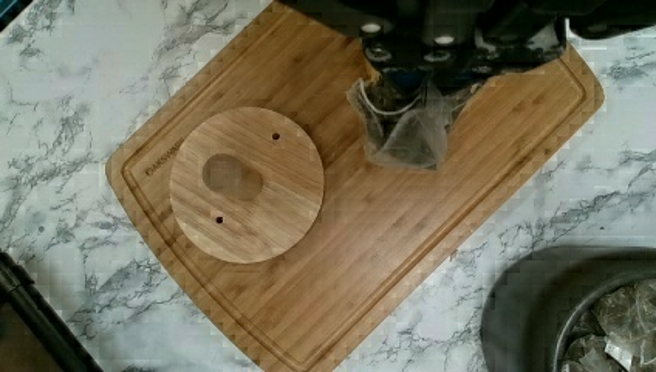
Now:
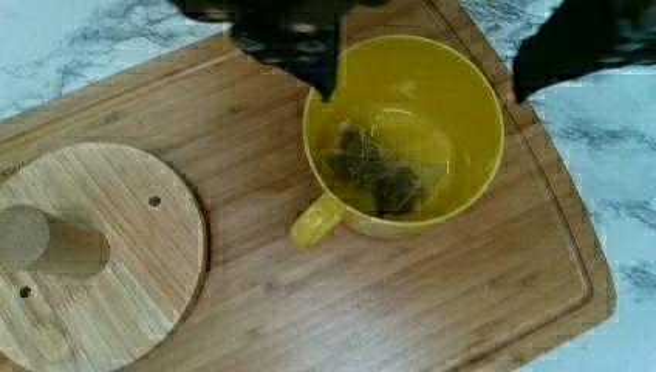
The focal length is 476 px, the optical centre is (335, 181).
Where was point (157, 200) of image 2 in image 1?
[277, 135]
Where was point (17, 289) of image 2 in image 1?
[213, 219]
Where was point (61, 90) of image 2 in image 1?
[168, 92]
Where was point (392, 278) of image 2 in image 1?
[446, 132]
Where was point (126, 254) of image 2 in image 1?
[272, 175]
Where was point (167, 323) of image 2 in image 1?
[316, 205]
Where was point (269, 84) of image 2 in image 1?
[314, 32]
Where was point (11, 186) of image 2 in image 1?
[179, 160]
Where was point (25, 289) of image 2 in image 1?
[218, 218]
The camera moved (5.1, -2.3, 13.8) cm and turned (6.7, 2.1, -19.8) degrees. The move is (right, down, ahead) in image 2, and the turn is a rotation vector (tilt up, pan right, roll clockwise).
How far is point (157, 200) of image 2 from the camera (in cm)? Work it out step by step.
Match in image 1: (277, 135)
Lens distortion: small
Without the rotation = (277, 135) rotated by (-6.7, -2.1, 19.8) degrees = (269, 170)
Parallax in x = 269 - 157 = 112 px
Pixels from centre = 269 - 335 = -66 px
Depth = (focal length * move right - pixels from centre * move ahead) / parallax = (476 * 5.1 - (-66) * 13.8) / 112 = (2427.6 - (-910.8)) / 112 = 3338.4 / 112 = 29.8 cm
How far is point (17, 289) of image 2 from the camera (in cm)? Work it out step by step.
Match in image 1: (213, 219)
Lens distortion: small
Without the rotation = (213, 219) rotated by (-6.7, -2.1, 19.8) degrees = (178, 227)
Parallax in x = 178 - 17 = 161 px
Pixels from centre = 178 - 335 = -157 px
Depth = (focal length * move right - pixels from centre * move ahead) / parallax = (476 * 5.1 - (-157) * 13.8) / 161 = (2427.6 - (-2166.6)) / 161 = 4594.2 / 161 = 28.5 cm
